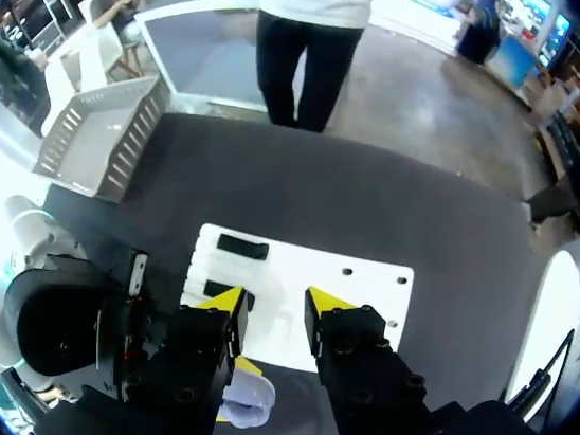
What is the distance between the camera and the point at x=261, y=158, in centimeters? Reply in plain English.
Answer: From the lens, the point at x=261, y=158 is about 31.9cm away.
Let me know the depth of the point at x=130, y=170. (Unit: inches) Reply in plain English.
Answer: From the viewpoint of this photo, the point at x=130, y=170 is 12.1in away.
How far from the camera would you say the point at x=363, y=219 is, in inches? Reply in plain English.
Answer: The estimated depth of the point at x=363, y=219 from the camera is 11.6in.
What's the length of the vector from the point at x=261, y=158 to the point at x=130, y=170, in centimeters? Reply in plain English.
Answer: The distance from the point at x=261, y=158 to the point at x=130, y=170 is 23.2cm.
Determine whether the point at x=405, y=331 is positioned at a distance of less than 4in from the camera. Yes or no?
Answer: no
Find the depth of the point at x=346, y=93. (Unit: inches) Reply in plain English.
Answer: In camera coordinates, the point at x=346, y=93 has a depth of 49.1in.
